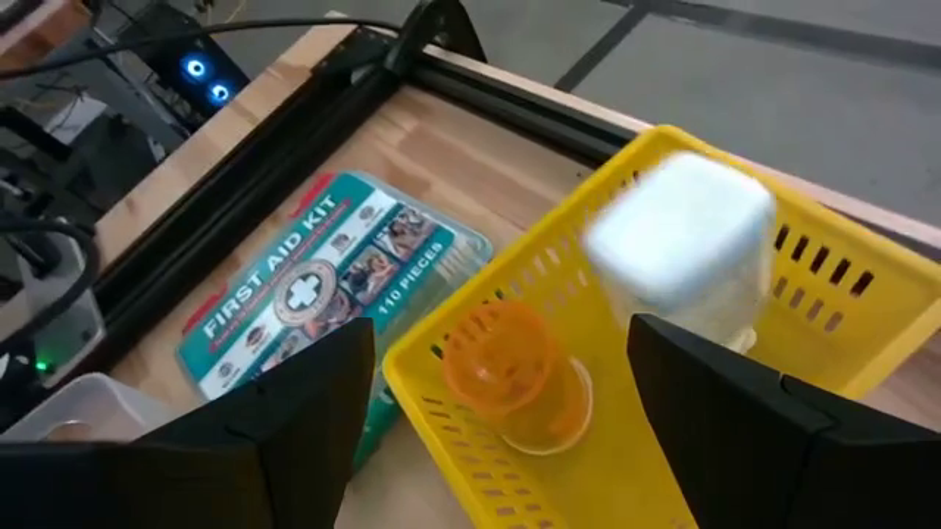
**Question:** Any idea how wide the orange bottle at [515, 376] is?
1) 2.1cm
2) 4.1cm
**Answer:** 2

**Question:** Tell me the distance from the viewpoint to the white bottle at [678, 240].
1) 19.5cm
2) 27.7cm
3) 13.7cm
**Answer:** 3

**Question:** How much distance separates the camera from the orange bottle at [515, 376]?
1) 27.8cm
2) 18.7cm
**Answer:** 2

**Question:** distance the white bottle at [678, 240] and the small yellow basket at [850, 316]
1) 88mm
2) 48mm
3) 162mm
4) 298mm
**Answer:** 1

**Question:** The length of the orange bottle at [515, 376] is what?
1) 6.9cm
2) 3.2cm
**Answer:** 1

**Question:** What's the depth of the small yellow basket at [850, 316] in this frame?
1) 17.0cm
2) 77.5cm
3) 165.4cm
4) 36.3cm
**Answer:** 1

